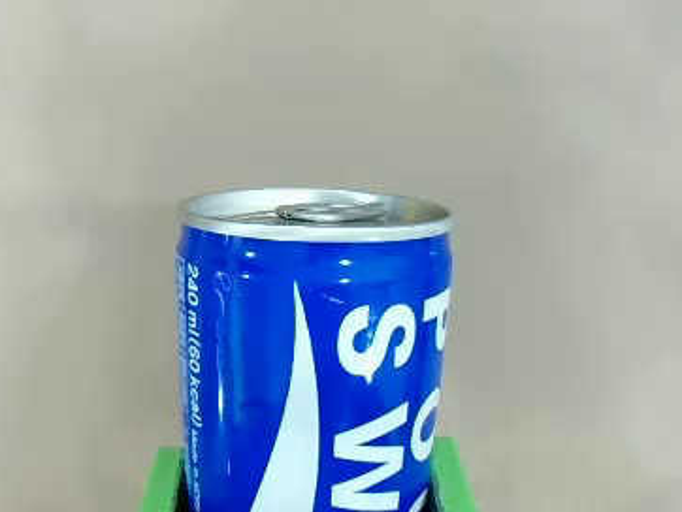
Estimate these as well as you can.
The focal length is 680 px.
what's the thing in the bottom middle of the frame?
It's a blue drink can with white lettering.

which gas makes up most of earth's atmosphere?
nitrogen

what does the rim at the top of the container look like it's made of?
It looks like shiny silver metal.

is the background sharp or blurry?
The background is blurry, just a soft beige-grey with no clear detail.

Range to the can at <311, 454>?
~109 millimeters

